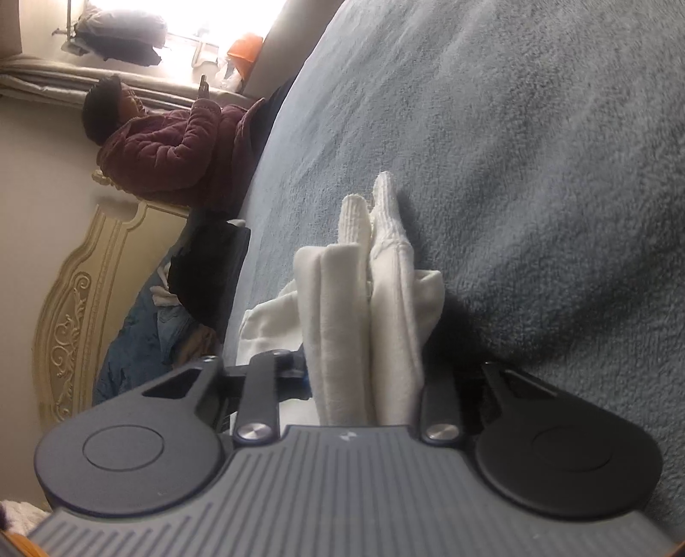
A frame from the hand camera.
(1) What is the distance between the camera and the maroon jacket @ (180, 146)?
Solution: Approximately 30.9 inches.
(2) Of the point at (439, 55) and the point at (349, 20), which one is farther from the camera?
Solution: The point at (349, 20).
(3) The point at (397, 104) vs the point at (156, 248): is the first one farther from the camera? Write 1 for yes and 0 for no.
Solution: 0
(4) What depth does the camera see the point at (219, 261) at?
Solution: Approximately 27.0 inches.
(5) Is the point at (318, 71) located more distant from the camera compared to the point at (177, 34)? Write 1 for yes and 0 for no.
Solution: 0
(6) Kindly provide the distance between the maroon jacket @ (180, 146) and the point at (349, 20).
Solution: Approximately 24.1 inches.
